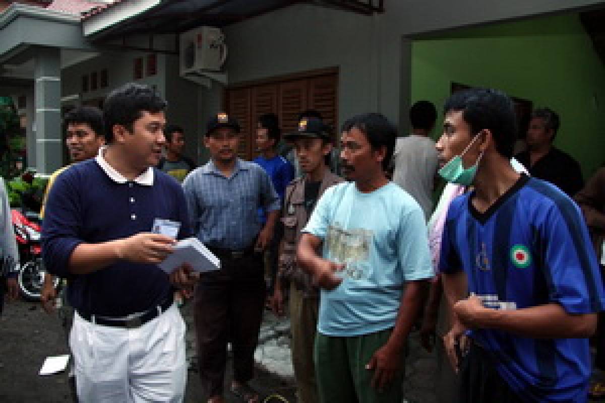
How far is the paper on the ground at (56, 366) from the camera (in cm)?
459.0
